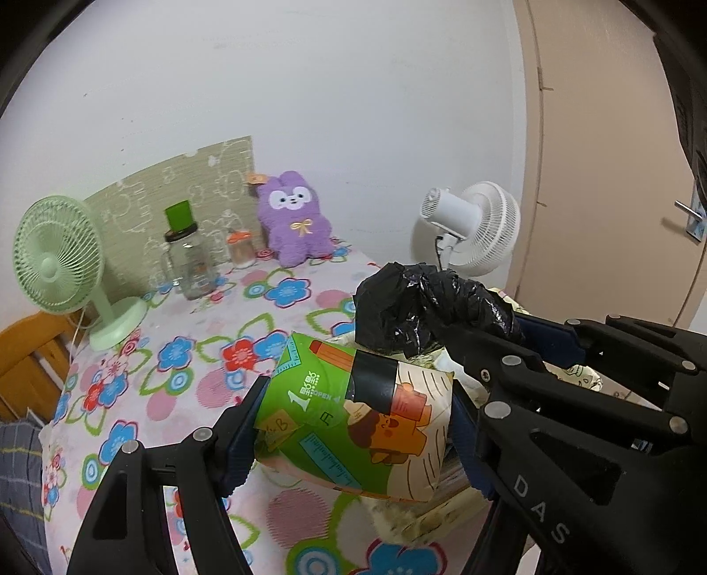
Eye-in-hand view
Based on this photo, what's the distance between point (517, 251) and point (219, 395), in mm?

1287 millimetres

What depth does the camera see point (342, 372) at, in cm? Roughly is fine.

10 centimetres

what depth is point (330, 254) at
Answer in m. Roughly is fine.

0.57 metres

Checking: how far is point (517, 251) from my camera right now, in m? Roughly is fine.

1.10 metres

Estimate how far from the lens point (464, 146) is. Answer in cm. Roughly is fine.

76 centimetres

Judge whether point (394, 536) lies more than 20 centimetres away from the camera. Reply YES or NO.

NO

